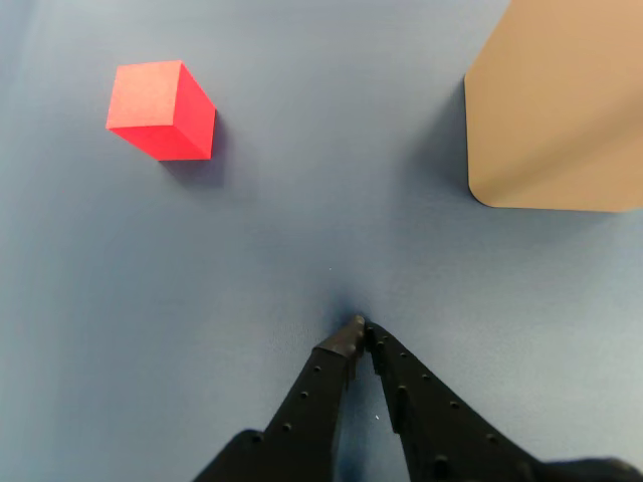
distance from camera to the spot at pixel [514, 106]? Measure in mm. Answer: 115 millimetres.
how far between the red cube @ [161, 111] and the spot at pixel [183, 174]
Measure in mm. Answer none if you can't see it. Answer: 42 millimetres.
